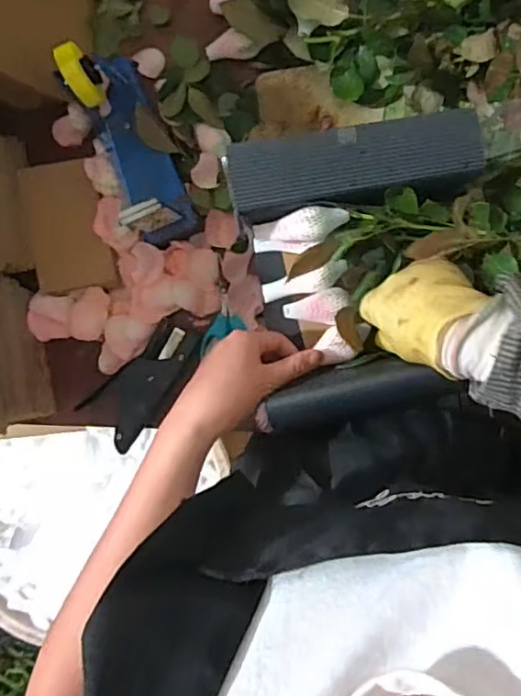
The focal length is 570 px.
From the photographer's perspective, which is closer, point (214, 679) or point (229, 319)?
point (214, 679)

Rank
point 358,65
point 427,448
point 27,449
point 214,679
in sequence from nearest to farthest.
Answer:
point 214,679 < point 427,448 < point 358,65 < point 27,449

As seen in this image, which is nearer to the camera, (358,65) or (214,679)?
(214,679)

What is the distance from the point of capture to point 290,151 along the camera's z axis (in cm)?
47.3

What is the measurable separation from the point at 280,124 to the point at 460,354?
1.236 ft

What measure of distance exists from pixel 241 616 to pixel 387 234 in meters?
0.352

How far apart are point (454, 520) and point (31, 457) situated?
1.132 m

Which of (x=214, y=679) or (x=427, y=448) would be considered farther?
(x=427, y=448)

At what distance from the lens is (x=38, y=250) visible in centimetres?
67.6

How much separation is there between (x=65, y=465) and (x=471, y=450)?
38.71 inches

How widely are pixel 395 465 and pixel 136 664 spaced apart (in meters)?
0.257

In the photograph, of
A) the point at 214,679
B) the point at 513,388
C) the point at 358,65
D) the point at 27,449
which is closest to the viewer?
the point at 214,679

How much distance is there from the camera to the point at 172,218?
0.638 m

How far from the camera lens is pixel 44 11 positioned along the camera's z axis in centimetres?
64.8

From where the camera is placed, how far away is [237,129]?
2.104ft

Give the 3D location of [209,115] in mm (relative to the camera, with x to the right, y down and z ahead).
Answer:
(-52, -262, 640)

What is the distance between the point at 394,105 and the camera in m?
0.604

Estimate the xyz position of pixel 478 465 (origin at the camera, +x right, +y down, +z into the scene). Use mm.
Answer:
(181, 95, 454)

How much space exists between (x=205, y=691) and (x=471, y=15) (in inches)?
25.57

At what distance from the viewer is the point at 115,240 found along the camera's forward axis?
672 millimetres

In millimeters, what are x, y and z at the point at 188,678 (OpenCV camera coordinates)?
(-26, 137, 261)

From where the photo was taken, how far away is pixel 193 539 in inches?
12.04

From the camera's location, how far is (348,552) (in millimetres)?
281
